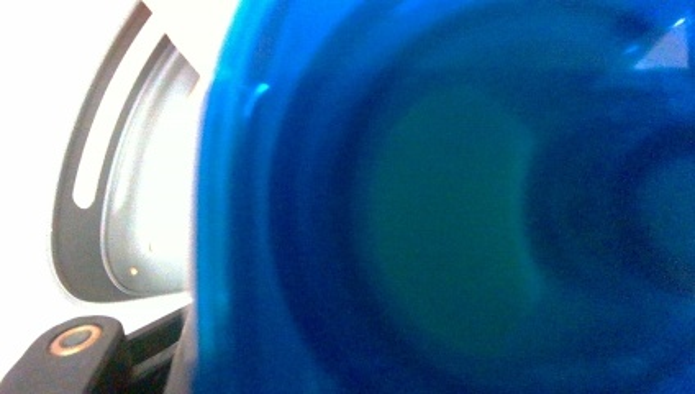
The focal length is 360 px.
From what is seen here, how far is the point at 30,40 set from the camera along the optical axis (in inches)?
8.34

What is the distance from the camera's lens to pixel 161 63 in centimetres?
20.5

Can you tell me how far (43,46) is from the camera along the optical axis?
0.694ft

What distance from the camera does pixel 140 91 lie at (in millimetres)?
202

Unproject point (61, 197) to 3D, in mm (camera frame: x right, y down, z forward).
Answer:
(-137, 0, 169)

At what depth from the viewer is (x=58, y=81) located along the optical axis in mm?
209

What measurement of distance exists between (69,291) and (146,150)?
3.29 inches

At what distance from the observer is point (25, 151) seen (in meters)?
0.203

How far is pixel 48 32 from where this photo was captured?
0.213 m

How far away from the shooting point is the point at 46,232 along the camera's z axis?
0.196 m

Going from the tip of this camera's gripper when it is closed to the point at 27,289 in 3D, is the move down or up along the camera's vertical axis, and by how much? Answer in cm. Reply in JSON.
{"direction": "down", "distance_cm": 4.3}

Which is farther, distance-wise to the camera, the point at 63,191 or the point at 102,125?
the point at 102,125

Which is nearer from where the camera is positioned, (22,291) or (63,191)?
(63,191)

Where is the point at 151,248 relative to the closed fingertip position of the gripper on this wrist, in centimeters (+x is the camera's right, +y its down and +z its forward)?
(-11.7, 2.1, 8.1)

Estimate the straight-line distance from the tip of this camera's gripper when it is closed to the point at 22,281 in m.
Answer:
0.207

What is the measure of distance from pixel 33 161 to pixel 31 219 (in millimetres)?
33

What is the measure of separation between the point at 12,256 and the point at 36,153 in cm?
5.9

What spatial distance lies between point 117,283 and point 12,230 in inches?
2.76

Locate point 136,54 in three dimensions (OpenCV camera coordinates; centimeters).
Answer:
(-12.0, -8.1, 20.1)

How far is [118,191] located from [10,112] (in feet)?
0.272

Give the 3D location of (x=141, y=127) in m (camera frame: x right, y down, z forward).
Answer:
(-0.117, -0.040, 0.202)

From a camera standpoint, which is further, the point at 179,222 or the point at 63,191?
the point at 179,222

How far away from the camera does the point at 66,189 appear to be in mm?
172

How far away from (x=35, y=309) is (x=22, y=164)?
8.1cm
